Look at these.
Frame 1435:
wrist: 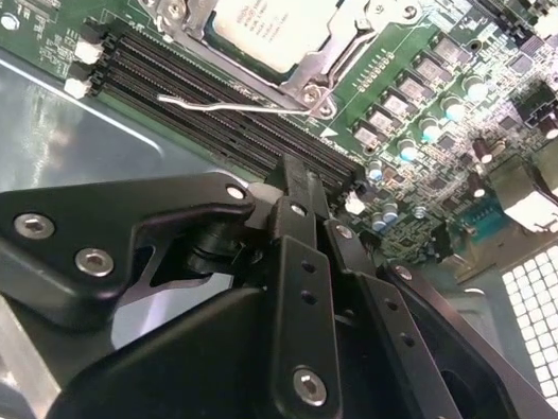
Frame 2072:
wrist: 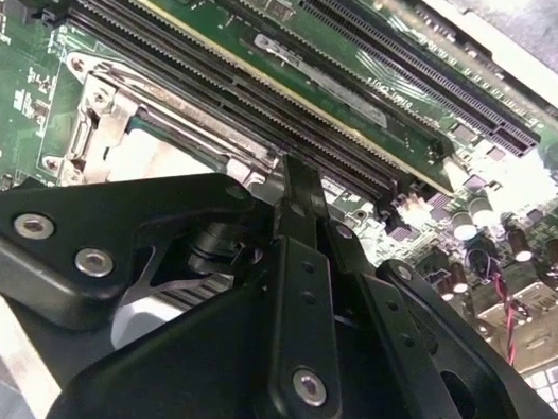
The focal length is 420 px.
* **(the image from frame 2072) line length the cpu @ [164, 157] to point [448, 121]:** 11cm.
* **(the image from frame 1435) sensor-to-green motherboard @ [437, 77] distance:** 19cm.
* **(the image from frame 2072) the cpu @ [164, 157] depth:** 17cm.
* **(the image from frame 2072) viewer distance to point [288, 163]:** 15cm.
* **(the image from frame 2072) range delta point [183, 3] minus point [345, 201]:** -7cm.
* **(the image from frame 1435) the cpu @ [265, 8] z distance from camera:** 17cm.
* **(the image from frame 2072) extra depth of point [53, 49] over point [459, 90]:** 2cm.
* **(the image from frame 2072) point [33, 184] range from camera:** 20cm.
